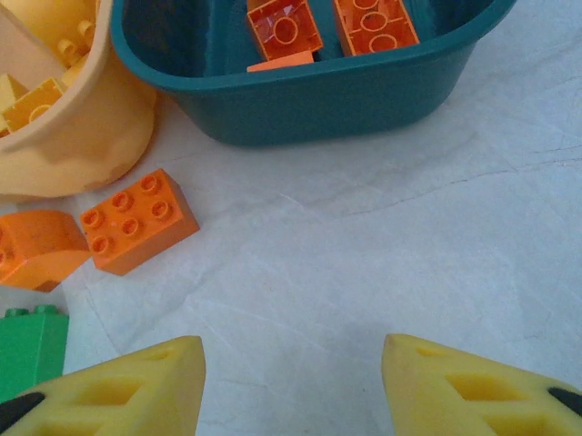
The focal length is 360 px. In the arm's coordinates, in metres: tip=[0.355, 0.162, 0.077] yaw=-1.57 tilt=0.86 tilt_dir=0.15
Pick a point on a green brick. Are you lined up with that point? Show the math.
Green brick: at (32, 350)
Where the gripper would land, going straight down: (317, 358)
Offset right in the image ≈ -0.129 m
Offset up in the image ≈ 0.004 m
Image right, in the arm's axes = (cos(yaw), sin(yaw)) = (cos(-1.57), sin(-1.57)) = (0.001, -1.000)
Image up, in the arm's axes = (-sin(yaw), cos(yaw)) = (1.000, 0.001)
Move = offset right * image right + offset up * image up = -0.129 * (0.001, -1.000) + 0.004 * (1.000, 0.001) = (0.004, 0.129) m
Target = tip + move = (0.355, 0.162) + (0.004, 0.129) = (0.359, 0.291) m
Length of the move = sqrt(0.004^2 + 0.129^2) = 0.129 m
Lined up (within 0.02 m)? 0.129 >= 0.02, so no
